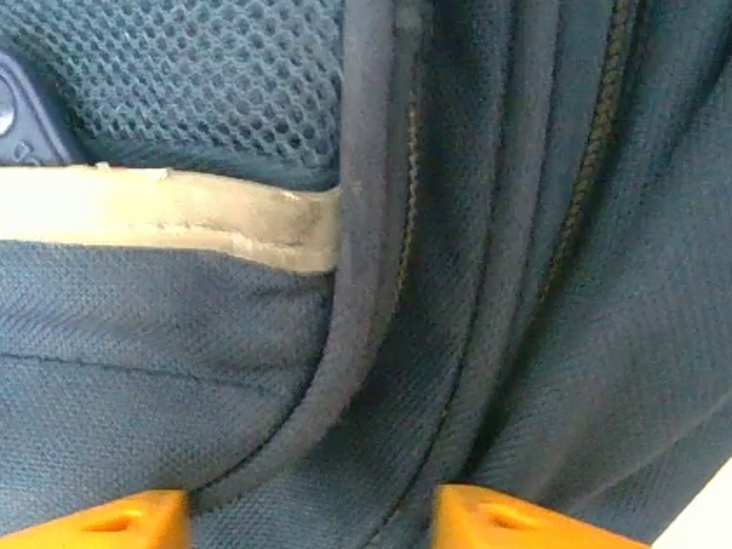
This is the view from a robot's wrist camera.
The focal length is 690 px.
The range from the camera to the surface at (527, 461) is 9.6 cm.
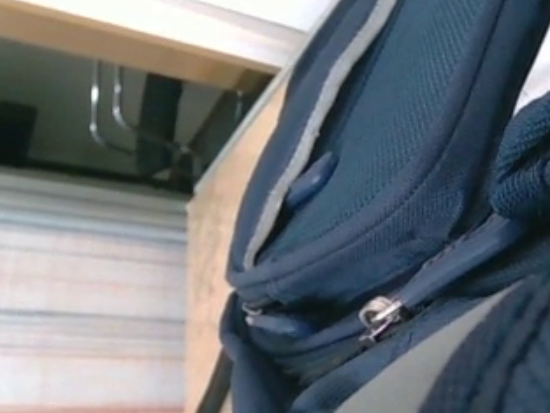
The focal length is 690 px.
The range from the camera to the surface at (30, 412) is 74.9 cm.
